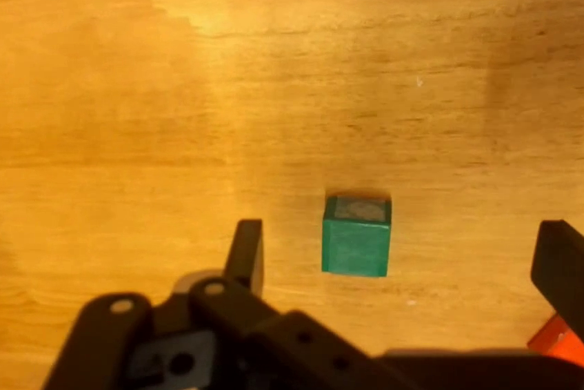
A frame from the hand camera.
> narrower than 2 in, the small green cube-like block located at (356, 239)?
yes
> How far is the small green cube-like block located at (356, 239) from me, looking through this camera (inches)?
approx. 9.8 in
